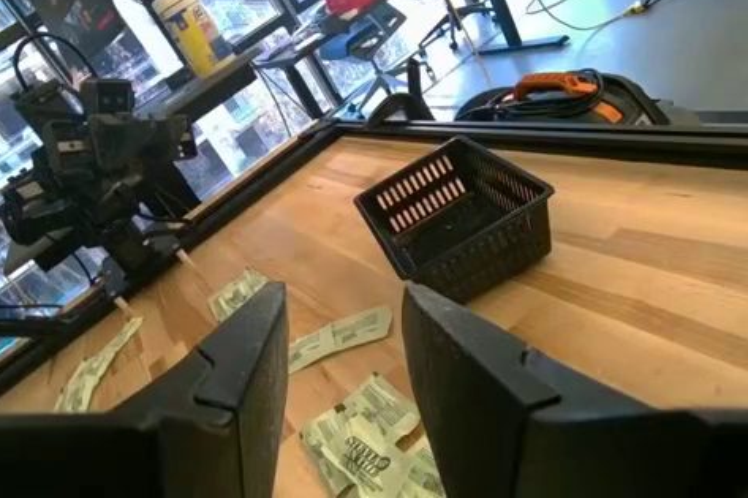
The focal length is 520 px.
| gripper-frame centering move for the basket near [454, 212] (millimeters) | 124 right, then 105 down |
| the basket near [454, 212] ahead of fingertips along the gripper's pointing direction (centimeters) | 33.7 |
